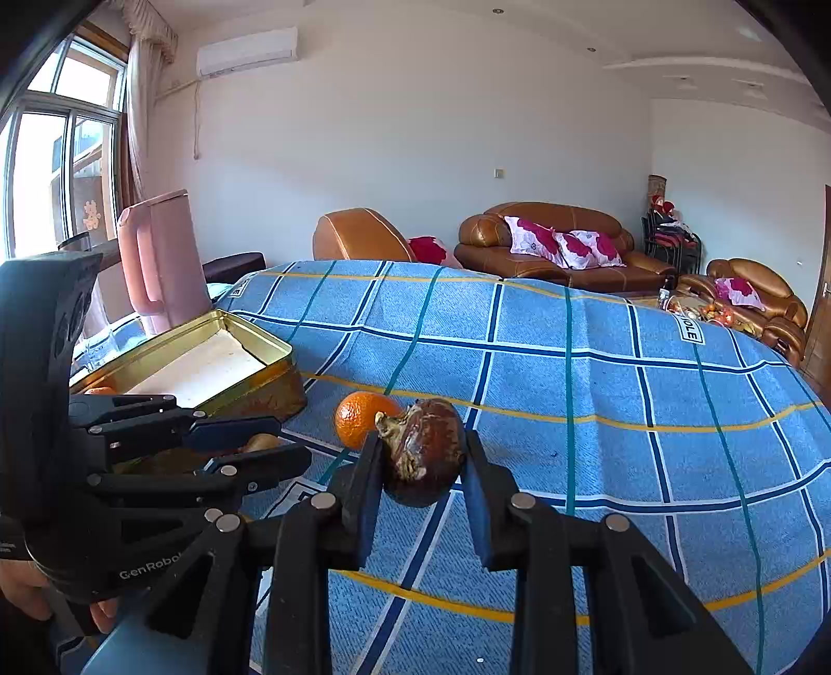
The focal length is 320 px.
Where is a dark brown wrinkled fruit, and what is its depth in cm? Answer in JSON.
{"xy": [422, 441], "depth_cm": 9.8}
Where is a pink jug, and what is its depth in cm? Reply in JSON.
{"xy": [157, 242], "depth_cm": 32.2}
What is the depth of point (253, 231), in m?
2.101
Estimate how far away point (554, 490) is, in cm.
17.6
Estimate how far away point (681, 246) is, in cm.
247.1
